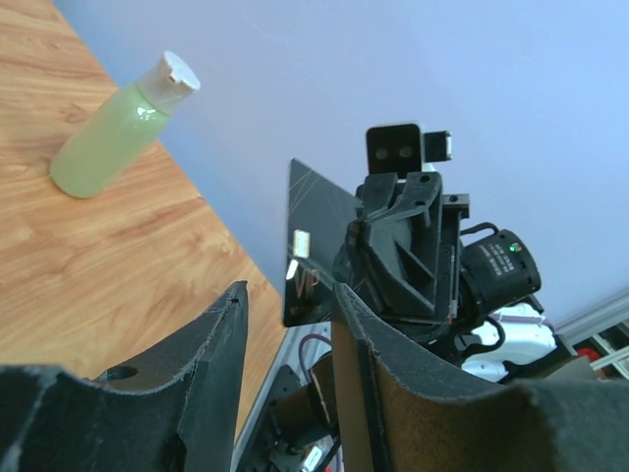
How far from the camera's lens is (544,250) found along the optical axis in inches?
27.50

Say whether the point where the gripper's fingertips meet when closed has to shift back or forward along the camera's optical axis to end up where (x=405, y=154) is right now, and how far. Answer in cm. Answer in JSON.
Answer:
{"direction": "forward", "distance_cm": 17.3}

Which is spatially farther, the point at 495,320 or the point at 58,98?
the point at 58,98

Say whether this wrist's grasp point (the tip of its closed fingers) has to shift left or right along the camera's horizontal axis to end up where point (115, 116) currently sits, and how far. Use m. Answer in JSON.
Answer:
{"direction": "left", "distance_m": 0.191}

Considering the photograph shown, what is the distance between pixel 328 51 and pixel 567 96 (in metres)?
0.362

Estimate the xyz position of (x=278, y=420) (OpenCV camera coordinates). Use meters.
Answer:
(-0.043, 0.216, 0.493)

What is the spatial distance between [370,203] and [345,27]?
49.6cm

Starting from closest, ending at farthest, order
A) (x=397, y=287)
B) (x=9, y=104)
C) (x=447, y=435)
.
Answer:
1. (x=447, y=435)
2. (x=397, y=287)
3. (x=9, y=104)

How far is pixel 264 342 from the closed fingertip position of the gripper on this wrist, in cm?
48.4

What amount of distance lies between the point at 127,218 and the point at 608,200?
27.47 inches

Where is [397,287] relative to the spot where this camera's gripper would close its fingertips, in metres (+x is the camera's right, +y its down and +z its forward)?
(0.051, 0.007, 0.068)

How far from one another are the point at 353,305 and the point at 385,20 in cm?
64.6

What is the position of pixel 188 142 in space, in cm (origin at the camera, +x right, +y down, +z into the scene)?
(-22.7, -16.8, 75.3)

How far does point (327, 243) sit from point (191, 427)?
0.351 ft

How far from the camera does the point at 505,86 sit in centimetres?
65.1

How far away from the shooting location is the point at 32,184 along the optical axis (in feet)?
1.355

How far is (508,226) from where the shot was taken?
0.699 meters

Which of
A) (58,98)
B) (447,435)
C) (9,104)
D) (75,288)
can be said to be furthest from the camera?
(58,98)

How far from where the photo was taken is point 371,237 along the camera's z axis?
0.637 ft

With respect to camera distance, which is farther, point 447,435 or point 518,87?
point 518,87

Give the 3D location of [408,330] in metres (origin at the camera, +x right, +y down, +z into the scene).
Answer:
(0.057, 0.059, 0.265)

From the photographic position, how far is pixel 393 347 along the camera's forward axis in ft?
0.295

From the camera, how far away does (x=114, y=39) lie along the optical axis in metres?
0.727

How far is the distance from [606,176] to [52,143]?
2.512 feet

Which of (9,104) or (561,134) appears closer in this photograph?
(9,104)

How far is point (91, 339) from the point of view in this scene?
368mm

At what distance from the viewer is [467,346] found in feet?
1.267
